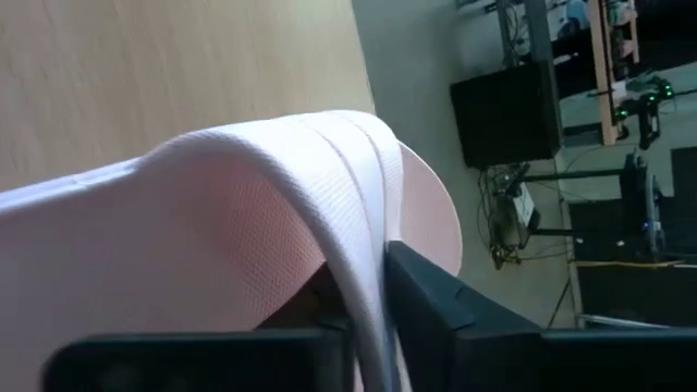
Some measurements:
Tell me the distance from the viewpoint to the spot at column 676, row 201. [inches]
90.4
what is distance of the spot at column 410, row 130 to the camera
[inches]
82.6
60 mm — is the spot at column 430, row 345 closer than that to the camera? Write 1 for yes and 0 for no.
0
